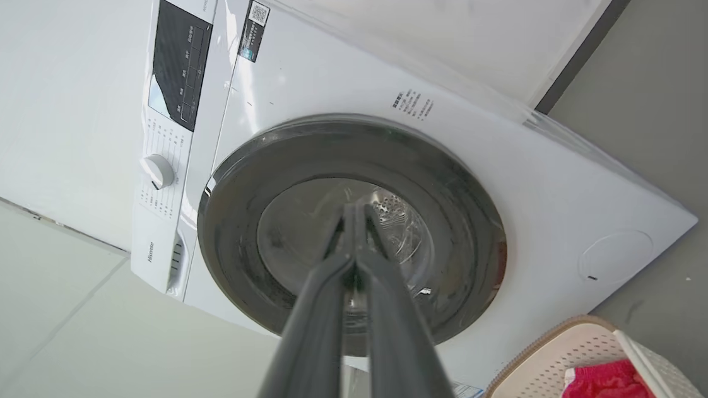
(1) Now find how far the control knob at (159, 170) is from the point at (194, 328). (in cm)
Solution: About 95.0 cm apart.
(2) Using depth, how far is the door at (454, 223) from the point at (217, 290) in cm?
Solution: 47.1 cm or so.
(3) So how far away from us is the door at (454, 223) in this picture in cm?
Solution: It's 44.8 cm away.
(4) depth of the point at (445, 229)
(in cm)
Solution: I'd estimate 46.1 cm.
(5) How far does the point at (650, 172) sit from the point at (0, 290) in cm?
Solution: I get 193.0 cm.
(6) Which of the two, the control knob at (159, 170) or the point at (650, 172), is further from the camera?
Solution: The point at (650, 172) is the more distant one.
(7) Can you tell if the point at (394, 103) is closer to the camera than the point at (105, 204)?
Solution: Yep
